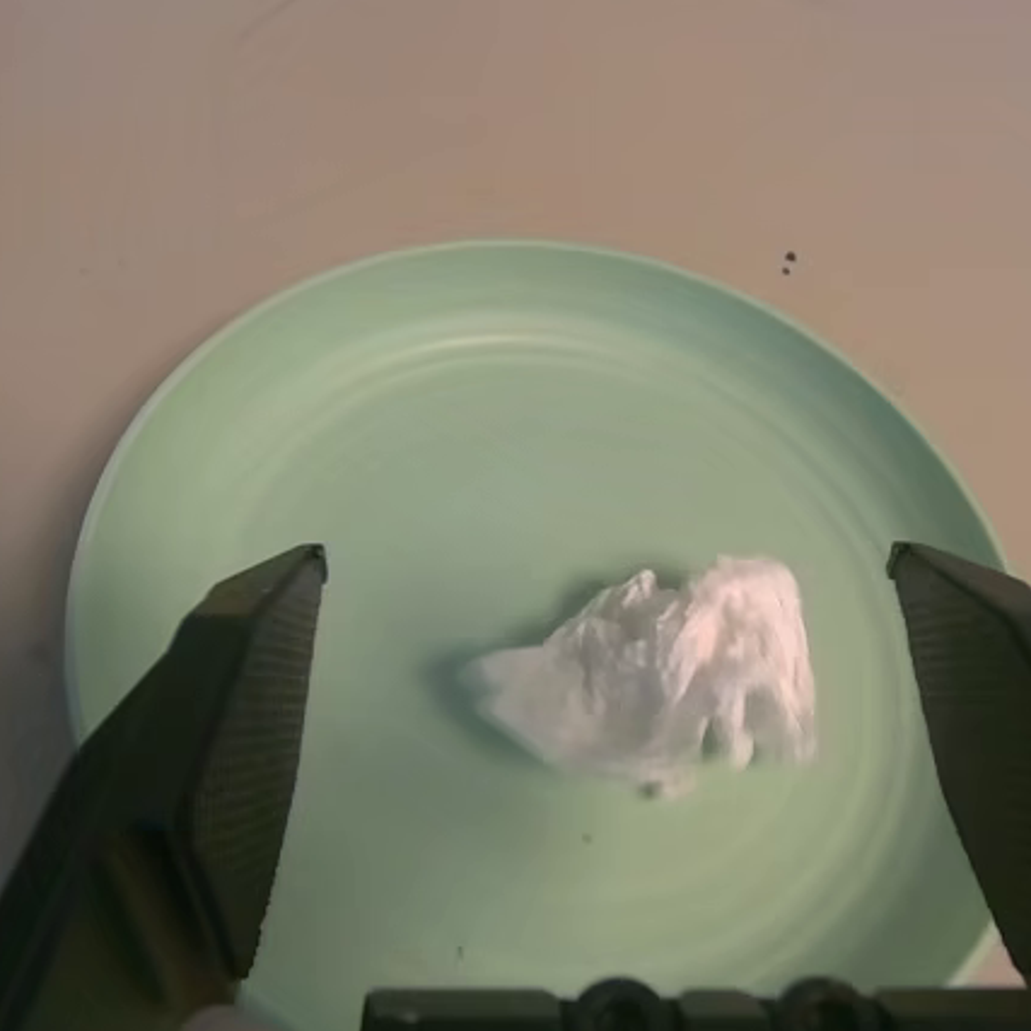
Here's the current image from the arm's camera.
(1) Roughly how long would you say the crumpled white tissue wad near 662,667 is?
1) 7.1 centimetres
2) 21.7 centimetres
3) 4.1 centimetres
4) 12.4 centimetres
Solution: 1
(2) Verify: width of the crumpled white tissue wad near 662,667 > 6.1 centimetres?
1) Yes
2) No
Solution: 2
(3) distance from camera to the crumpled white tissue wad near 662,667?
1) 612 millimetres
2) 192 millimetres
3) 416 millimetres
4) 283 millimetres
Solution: 2
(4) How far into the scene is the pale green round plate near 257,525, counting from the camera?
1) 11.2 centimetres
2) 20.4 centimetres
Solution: 2
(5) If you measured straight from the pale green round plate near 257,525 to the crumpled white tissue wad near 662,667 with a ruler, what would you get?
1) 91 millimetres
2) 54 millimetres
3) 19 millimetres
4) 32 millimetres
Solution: 1
